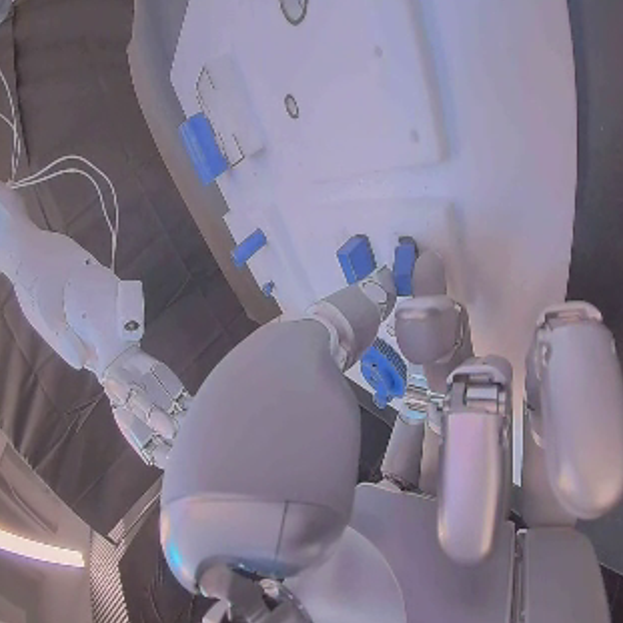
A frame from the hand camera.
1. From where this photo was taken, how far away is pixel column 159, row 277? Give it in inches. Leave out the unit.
47.6
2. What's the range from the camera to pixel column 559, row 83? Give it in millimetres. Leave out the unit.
50
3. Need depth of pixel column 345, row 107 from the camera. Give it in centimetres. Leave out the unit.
12.1
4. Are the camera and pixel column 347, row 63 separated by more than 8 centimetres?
yes
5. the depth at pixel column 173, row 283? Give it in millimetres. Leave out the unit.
1246
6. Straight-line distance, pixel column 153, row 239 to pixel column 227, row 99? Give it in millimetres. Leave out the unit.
1202
